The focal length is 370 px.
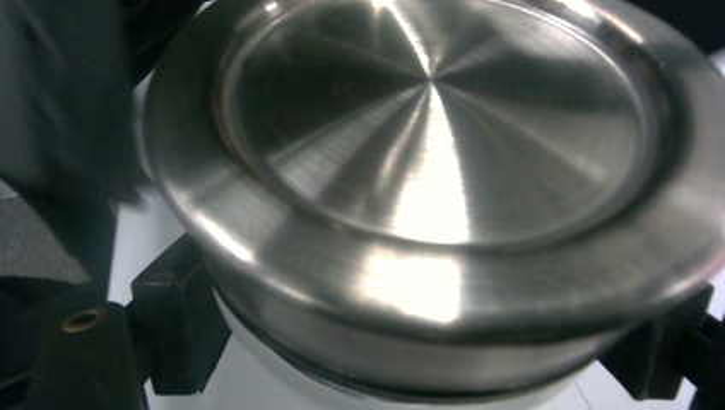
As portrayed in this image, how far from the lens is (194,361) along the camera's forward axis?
0.074 metres

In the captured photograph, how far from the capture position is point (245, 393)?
163 millimetres

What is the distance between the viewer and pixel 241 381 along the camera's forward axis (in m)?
0.165

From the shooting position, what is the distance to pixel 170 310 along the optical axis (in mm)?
69

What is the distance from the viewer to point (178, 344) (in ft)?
0.233

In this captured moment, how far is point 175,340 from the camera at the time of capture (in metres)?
0.070
